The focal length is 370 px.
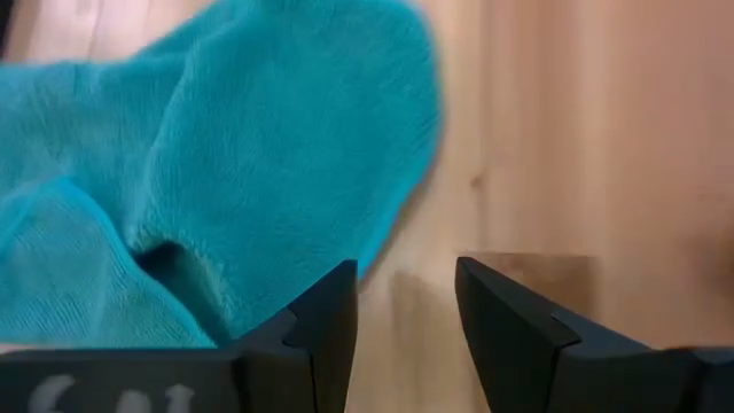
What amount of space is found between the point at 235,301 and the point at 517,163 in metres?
0.111

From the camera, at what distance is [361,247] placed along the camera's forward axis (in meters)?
0.135

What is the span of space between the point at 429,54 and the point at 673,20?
0.078m

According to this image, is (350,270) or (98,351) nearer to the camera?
(98,351)

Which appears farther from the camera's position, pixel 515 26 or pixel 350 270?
pixel 515 26

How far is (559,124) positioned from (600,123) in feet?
0.040

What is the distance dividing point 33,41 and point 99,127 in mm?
135

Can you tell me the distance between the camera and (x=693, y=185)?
4.21 inches

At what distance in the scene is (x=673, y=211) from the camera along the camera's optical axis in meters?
0.107

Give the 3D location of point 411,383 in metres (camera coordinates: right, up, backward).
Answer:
(0.013, -0.057, -0.122)

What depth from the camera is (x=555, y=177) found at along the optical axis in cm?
12.0

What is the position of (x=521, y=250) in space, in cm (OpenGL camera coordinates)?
(4.8, -1.3, -11.9)

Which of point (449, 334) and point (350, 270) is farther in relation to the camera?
point (449, 334)

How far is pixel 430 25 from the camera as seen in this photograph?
14.6cm

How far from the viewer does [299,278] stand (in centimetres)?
13.7

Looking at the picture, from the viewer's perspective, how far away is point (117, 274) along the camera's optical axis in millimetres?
152

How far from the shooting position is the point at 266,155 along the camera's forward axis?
0.147 m
